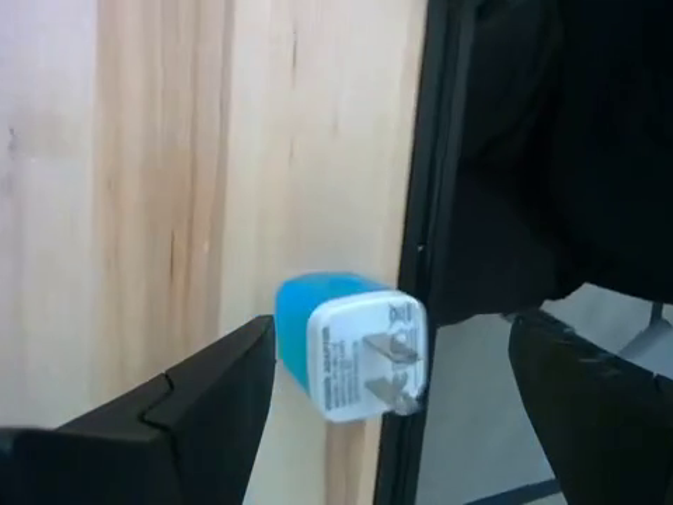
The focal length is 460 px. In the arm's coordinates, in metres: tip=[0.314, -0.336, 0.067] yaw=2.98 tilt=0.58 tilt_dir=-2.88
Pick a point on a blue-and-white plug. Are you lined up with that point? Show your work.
Blue-and-white plug: pixel (348, 348)
Going straight down, the gripper lands at: (359, 320)
Gap right in the image ≈ -0.003 m
Gap up in the image ≈ -0.008 m
Image right, in the arm's axes = (cos(yaw), sin(yaw)) = (cos(2.98), sin(2.98)) = (-0.987, 0.161)
Image up, in the arm's axes = (-sin(yaw), cos(yaw)) = (-0.161, -0.987)
Move = gap right · image right + gap up · image up = -0.003 · (-0.987, 0.161) + (-0.008) · (-0.161, -0.987) = (0.004, 0.007) m
Goal = tip + move = (0.314, -0.336) + (0.004, 0.007) = (0.318, -0.329) m
Length of the move = √(0.004² + 0.007²) = 0.008 m
Lined up (within 0.02 m)? 0.008 < 0.02, so yes
